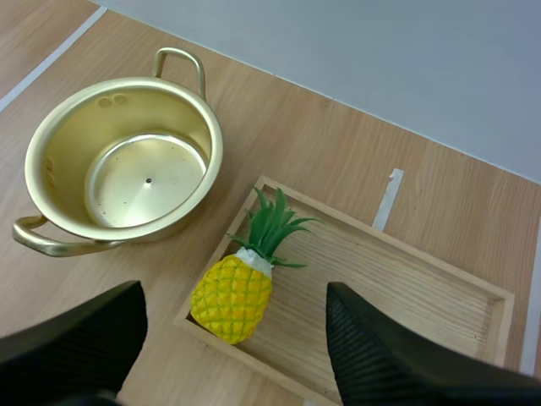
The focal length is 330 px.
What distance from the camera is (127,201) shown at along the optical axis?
334 millimetres

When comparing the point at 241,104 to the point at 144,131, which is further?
the point at 241,104

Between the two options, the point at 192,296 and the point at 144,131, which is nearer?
the point at 192,296

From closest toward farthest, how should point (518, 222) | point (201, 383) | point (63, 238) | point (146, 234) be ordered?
point (146, 234) < point (201, 383) < point (63, 238) < point (518, 222)

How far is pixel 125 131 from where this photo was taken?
0.351 metres

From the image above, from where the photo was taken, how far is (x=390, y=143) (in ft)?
1.267

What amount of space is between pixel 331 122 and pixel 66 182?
29.0 centimetres

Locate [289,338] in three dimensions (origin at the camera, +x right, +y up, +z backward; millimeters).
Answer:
(15, -115, -285)

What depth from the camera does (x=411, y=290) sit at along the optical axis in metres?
0.307

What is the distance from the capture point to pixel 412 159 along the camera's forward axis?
37.9cm

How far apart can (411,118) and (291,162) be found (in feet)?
0.505

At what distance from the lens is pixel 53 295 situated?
297 millimetres

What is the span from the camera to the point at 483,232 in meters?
0.345

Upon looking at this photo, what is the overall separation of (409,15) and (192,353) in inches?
15.10

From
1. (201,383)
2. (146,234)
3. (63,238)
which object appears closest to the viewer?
(146,234)

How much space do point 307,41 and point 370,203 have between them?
205mm

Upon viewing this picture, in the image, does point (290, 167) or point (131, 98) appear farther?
point (290, 167)

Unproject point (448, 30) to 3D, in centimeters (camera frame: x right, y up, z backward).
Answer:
(17.3, 17.3, -31.9)

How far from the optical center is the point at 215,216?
1.107 ft

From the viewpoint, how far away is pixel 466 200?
0.360 metres

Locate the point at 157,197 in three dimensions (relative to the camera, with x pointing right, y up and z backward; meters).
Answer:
(-0.119, 0.009, -0.338)

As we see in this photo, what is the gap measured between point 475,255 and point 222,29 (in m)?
0.398

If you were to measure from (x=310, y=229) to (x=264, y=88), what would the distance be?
19.7cm
